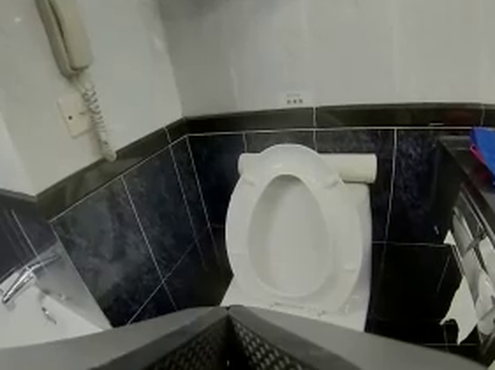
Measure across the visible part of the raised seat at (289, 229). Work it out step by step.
True size ~ 34.2 cm
Endpoints: (226, 229), (362, 229)
Size in pixels = 362 - 226 = 136 px
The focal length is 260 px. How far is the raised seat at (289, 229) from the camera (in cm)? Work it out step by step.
Depth = focal length * true size / size in pixels = 260 * 34.2 / 136 = 65.4 cm
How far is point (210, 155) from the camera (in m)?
0.974
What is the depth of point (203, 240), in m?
1.112
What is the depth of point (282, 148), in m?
0.622
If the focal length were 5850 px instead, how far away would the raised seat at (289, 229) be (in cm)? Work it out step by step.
Depth = focal length * true size / size in pixels = 5850 * 34.2 / 136 = 1471.1 cm
